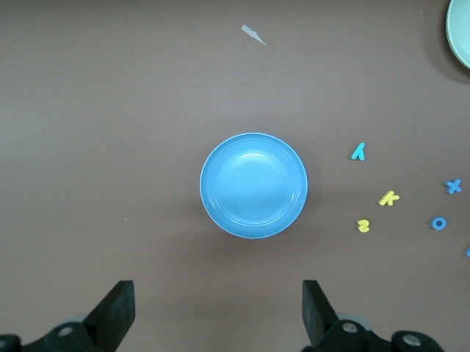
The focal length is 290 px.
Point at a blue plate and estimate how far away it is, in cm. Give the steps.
Location: (253, 183)
Endpoints: (206, 209), (301, 161)
Size in pixels = √((301 − 206)² + (209 − 161)²) = 106 px
Physical size ≈ 19.7 cm
Distance from the camera = focal length × physical size / size in pixels = 290 × 19.7 / 106 = 53.9 cm
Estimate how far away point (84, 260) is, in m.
0.585
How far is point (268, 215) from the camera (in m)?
0.547
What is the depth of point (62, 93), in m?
0.542
